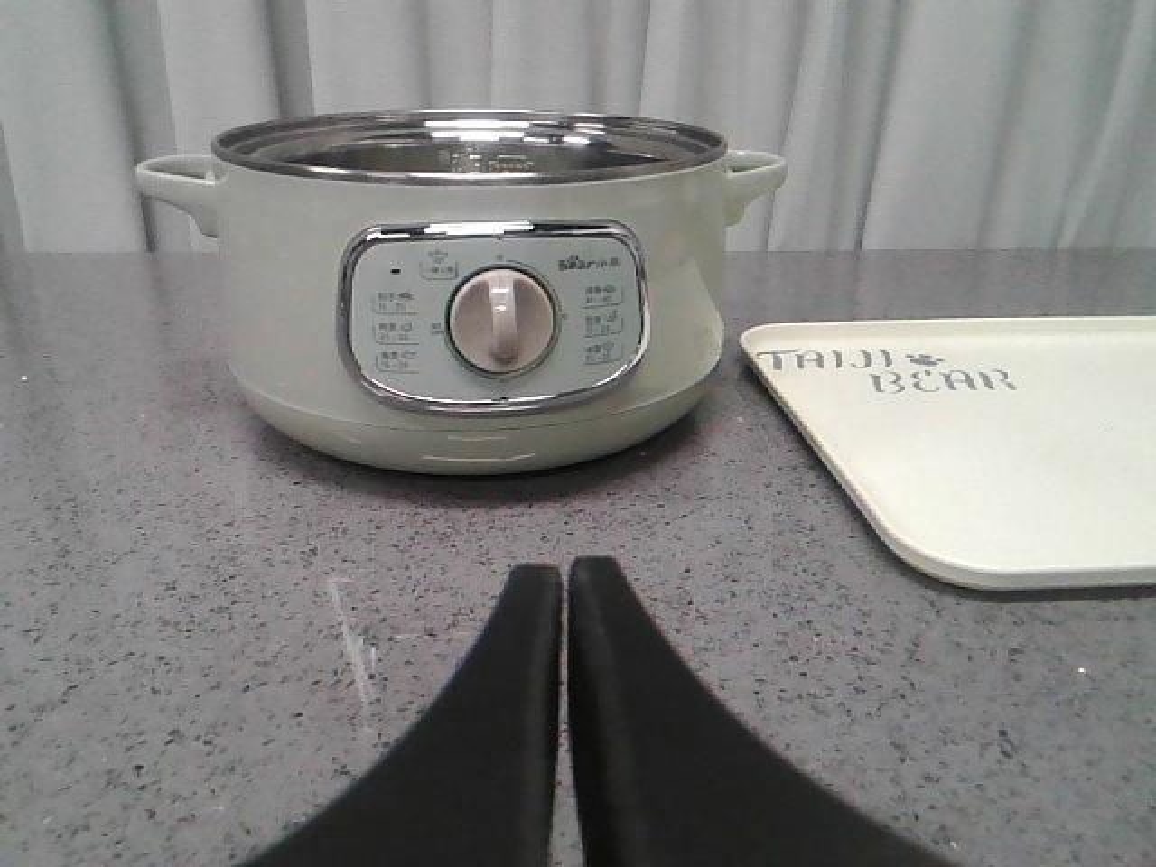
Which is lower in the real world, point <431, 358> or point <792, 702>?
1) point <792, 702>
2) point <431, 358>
1
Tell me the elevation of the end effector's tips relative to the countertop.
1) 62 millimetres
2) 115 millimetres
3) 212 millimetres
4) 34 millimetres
2
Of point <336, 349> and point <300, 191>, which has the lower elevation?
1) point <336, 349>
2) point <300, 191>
1
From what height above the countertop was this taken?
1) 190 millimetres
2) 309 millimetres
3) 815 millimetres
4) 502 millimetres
1
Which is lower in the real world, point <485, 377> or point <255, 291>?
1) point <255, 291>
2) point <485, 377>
2
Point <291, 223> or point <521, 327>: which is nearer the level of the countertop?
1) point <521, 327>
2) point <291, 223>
1
